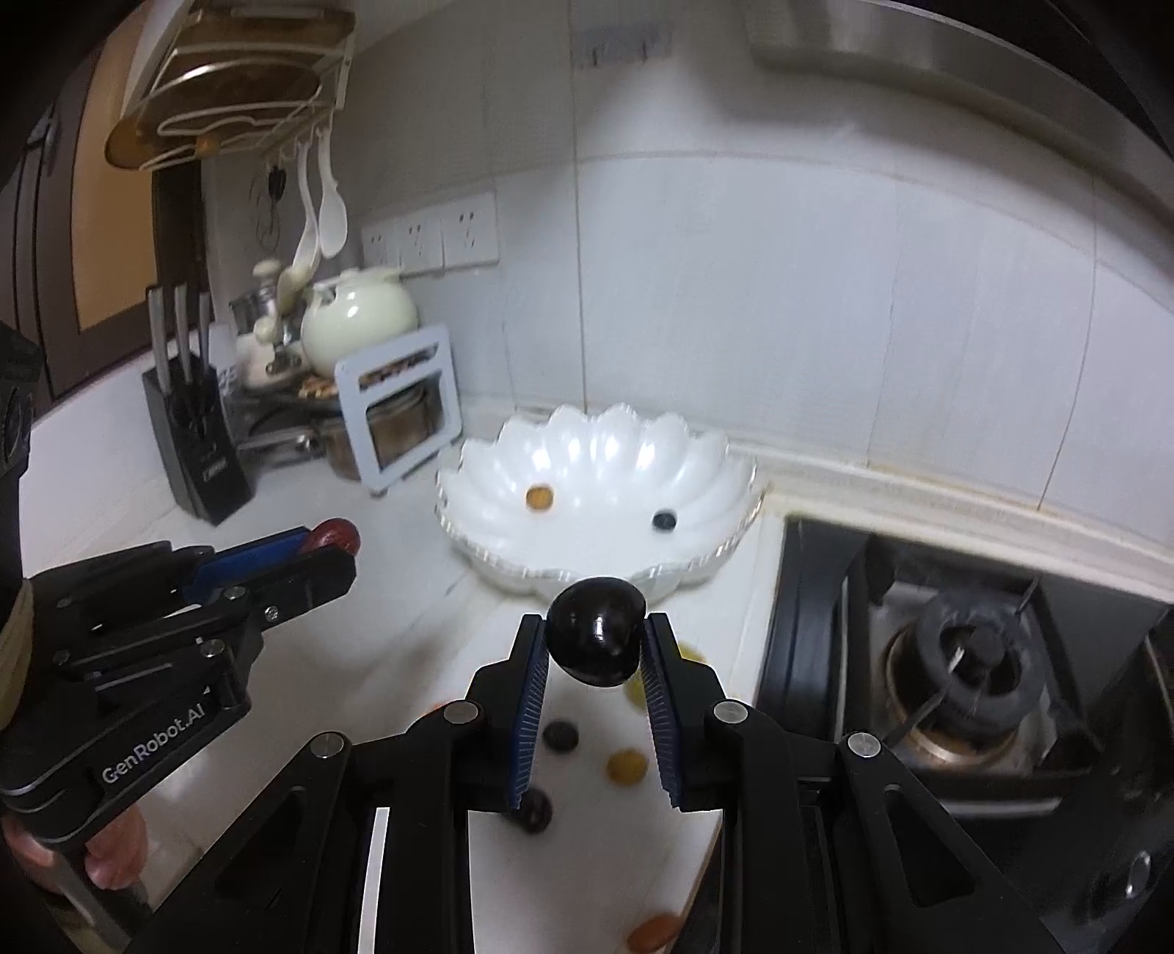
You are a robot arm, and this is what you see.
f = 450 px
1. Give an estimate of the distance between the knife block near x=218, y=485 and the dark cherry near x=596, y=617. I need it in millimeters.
613 mm or so.
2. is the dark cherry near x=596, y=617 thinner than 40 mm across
Yes.
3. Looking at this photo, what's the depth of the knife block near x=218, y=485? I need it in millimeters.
Around 454 mm.
